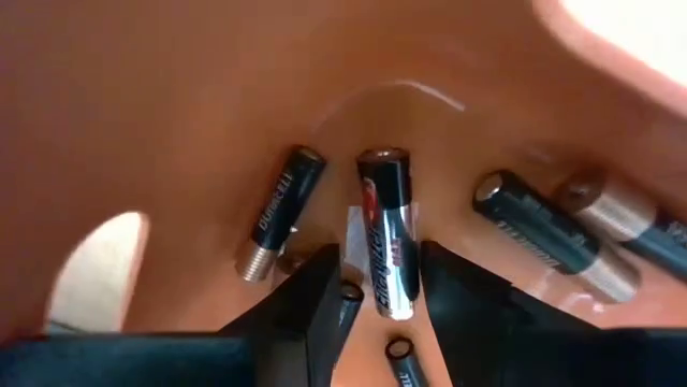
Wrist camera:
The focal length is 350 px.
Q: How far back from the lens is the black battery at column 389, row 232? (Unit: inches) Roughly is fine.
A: 4 inches.
